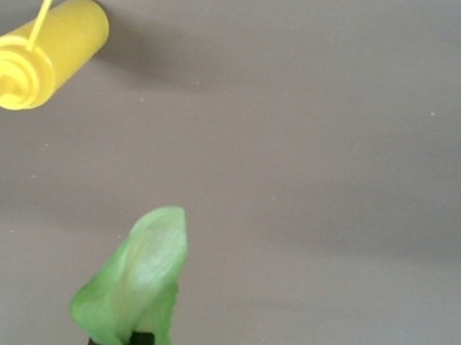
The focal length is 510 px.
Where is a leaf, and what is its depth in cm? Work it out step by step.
Location: (130, 297)
Edge pixels: (91, 279), (176, 295)
Size in the image = √((176 − 91)² + (295 − 279)²) = 86 px
Physical size ≈ 2.5 cm
Depth = focal length × physical size ÷ size in the image = 510 × 2.5 ÷ 86 = 14.8 cm
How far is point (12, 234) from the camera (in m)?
0.557
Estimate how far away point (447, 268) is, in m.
0.487
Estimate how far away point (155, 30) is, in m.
0.420
